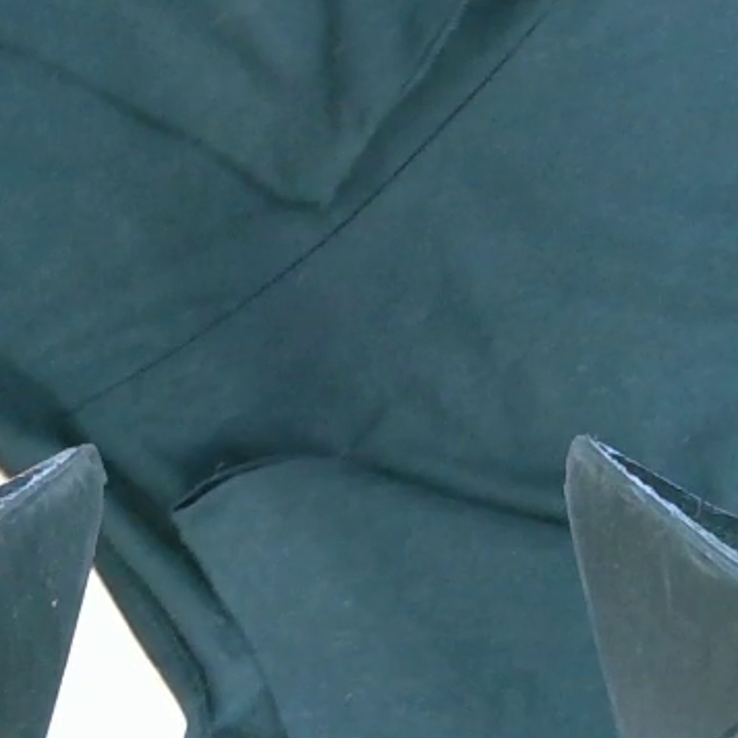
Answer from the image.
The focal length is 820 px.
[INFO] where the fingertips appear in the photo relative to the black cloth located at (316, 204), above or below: below
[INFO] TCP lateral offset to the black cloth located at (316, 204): 0.5 centimeters left
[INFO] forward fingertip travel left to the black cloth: 10.7 centimeters
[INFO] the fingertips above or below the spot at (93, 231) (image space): below
